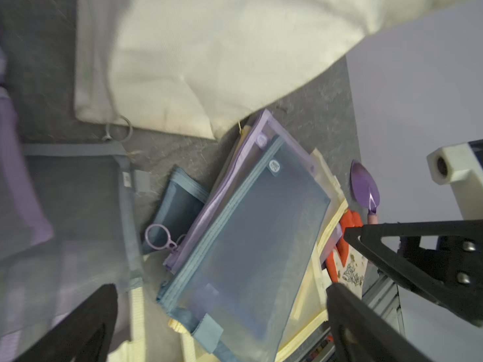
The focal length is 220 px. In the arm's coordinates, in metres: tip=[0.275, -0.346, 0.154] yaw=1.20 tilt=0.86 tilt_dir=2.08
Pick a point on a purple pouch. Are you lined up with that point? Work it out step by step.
Purple pouch: pixel (267, 128)
Going straight down, the gripper lands at: (126, 249)
Error right in the image ≈ 0.164 m
Error up in the image ≈ 0.133 m
Image right, in the arm's axes = (cos(yaw), sin(yaw)) = (cos(1.20), sin(1.20)) = (0.362, 0.932)
Image up, in the arm's axes = (-sin(yaw), cos(yaw)) = (-0.932, 0.362)
Move = error right × image right + error up × image up = 0.164 × (0.362, 0.932) + 0.133 × (-0.932, 0.362) = (-0.065, 0.201) m
New position = tip + move = (0.275, -0.346) + (-0.065, 0.201) = (0.210, -0.145) m
Distance to move = √((-0.065)² + 0.201²) = 0.211 m
Lined up (within 0.02 m)? 0.211 ≥ 0.02, so no
